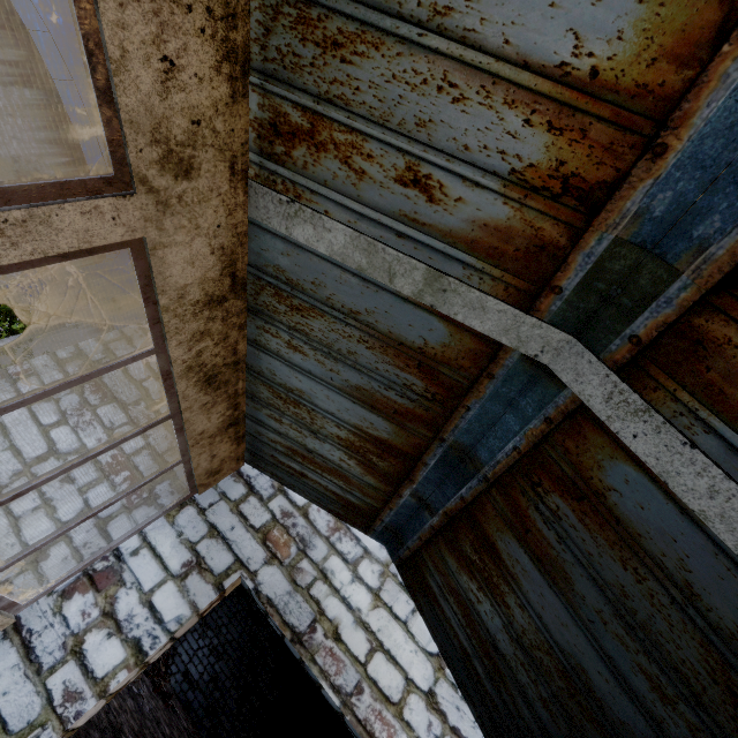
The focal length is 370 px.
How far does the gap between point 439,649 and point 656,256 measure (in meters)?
3.74

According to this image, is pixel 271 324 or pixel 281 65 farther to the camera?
pixel 271 324

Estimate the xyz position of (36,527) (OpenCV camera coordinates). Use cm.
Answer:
(-303, 144, 336)

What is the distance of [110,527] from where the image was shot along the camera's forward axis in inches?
138

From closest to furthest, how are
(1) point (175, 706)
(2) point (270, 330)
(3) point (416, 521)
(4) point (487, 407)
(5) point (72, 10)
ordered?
(5) point (72, 10), (4) point (487, 407), (2) point (270, 330), (3) point (416, 521), (1) point (175, 706)

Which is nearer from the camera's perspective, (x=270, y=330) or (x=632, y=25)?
(x=632, y=25)

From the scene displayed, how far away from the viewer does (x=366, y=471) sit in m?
3.23

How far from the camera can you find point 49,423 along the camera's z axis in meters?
3.98

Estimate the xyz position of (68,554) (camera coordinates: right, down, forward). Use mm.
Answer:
(-2678, 1650, 3289)

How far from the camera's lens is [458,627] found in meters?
3.13

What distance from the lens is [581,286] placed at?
158 cm

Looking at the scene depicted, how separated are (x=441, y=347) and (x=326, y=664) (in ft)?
9.99

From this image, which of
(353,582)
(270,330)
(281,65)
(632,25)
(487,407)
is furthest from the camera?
(353,582)

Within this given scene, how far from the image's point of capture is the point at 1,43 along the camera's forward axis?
58312 mm

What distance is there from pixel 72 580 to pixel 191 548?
94cm

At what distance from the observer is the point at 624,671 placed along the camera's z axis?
6.21 ft

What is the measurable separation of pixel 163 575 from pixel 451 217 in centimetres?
381

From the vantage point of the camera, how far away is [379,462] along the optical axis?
306 cm

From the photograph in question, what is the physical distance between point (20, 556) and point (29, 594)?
852 mm

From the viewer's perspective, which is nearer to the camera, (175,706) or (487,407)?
(487,407)

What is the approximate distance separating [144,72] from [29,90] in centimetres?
9252

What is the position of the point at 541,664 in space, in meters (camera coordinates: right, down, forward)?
(1.12, 1.91, 2.39)

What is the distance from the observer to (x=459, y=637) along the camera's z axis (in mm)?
3145
